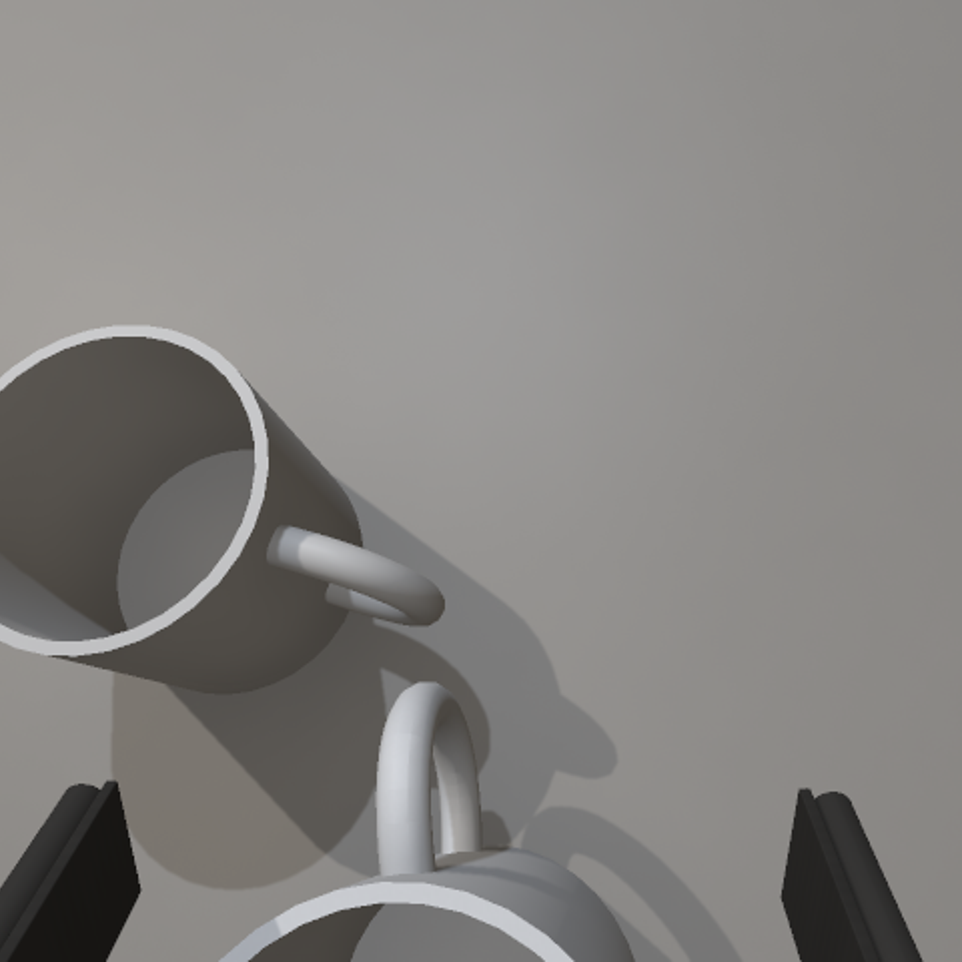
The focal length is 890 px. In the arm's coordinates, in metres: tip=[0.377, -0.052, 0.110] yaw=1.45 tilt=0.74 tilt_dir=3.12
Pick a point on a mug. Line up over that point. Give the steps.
Mug: pixel (147, 512)
Going straight down, the gripper lands at: (527, 818)
Gap right in the picture: about -0.120 m
Gap up in the picture: about 0.088 m
Picture right, in the arm's axes = (cos(yaw), sin(yaw)) = (cos(1.45), sin(1.45)) = (0.121, 0.993)
Picture up, in the arm's axes = (-sin(yaw), cos(yaw)) = (-0.993, 0.121)
Move = gap right * picture right + gap up * picture up = -0.120 * (0.121, 0.993) + 0.088 * (-0.993, 0.121) = (-0.102, -0.109) m
Target = tip + move = (0.377, -0.052) + (-0.102, -0.109) = (0.275, -0.161) m
Length of the move = sqrt((-0.102)^2 + (-0.109)^2) = 0.149 m
Lined up before moving (within 0.02 m)? 0.149 >= 0.02, so no
